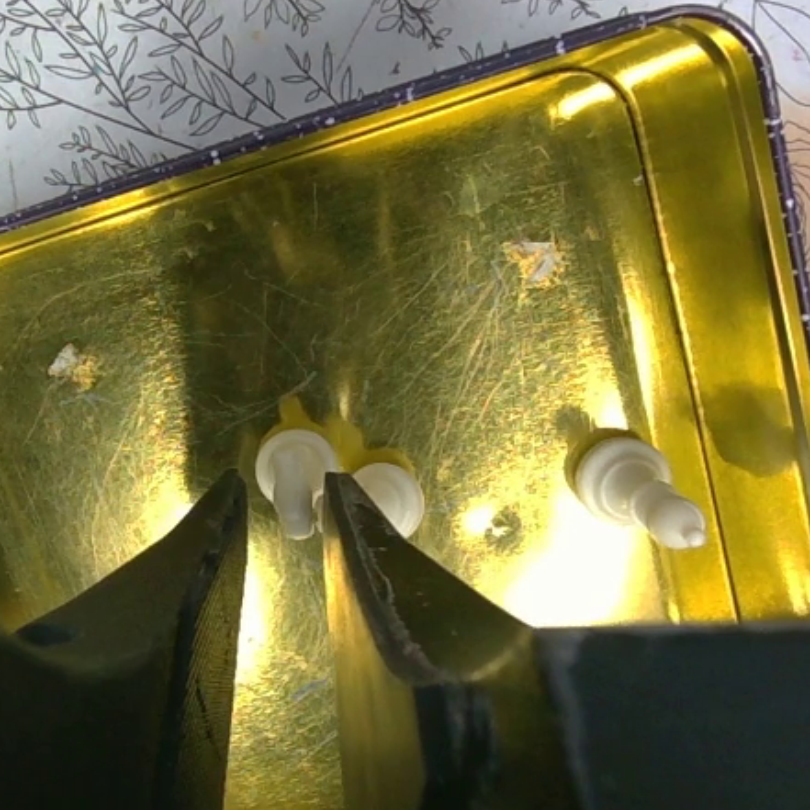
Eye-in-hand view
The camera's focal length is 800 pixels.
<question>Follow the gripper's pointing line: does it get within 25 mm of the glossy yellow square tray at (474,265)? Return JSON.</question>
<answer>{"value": false}</answer>
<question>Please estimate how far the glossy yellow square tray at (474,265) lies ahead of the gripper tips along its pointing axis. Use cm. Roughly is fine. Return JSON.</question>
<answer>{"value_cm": 5}</answer>
